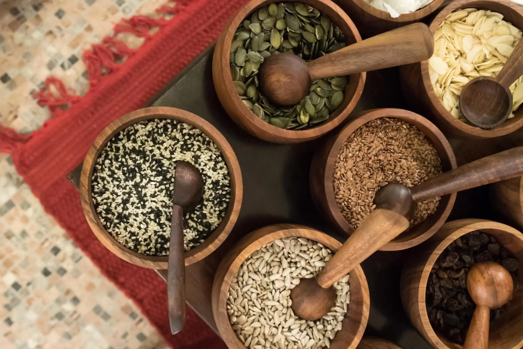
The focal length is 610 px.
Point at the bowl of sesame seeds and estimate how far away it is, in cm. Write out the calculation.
Position in the image: (149, 185)
Endpoints: (81, 198), (240, 171)
Apparent size = √((240 − 81)² + (198 − 171)²) = 161 px
Physical size ≈ 13.1 cm
Depth = focal length × physical size ÷ apparent size = 610 × 13.1 ÷ 161 = 49.6 cm
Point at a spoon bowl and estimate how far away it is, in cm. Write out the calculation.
Position in the image: (485, 102)
Endpoints: (463, 88), (508, 116)
Apparent size = √((508 − 463)² + (116 − 88)²) = 53 px
Physical size ≈ 4.5 cm
Depth = focal length × physical size ÷ apparent size = 610 × 4.5 ÷ 53 = 51.8 cm
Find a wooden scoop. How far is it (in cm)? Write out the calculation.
Position in the image: (342, 62)
Endpoints: (261, 85), (433, 38)
Apparent size = √((433 − 261)² + (85 − 38)²) = 178 px
Physical size ≈ 13.2 cm
Depth = focal length × physical size ÷ apparent size = 610 × 13.2 ÷ 178 = 45.2 cm
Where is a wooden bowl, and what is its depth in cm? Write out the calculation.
Position in the image: (180, 117)
Endpoints: (81, 171), (240, 202)
Apparent size = √((240 − 81)² + (202 − 171)²) = 162 px
Physical size ≈ 12.5 cm
Depth = focal length × physical size ÷ apparent size = 610 × 12.5 ÷ 162 = 47.1 cm
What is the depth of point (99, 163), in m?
0.49
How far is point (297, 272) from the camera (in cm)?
49.5
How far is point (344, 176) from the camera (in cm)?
49.7
